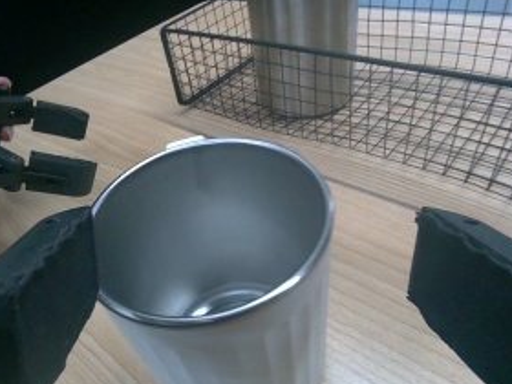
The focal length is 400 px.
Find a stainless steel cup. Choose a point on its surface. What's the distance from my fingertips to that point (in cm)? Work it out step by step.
Where the fingertips would meet: pixel (250, 227), depth ≈ 11.2 cm
Stainless steel cup: pixel (300, 15), depth ≈ 29.9 cm
Ahead = object depth - fingertip depth = 29.9 - 11.2 = 18.7 cm
Right of the fingertips ≈ 5.3 cm
Down from the fingertips ≈ -14.9 cm
Total distance = √(ahead² + right² + down²) = √(18.7² + 5.3² + (-14.9)²) = 24.5 cm
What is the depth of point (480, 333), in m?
0.071
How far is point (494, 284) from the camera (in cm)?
6.8
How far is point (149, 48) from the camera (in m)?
0.560
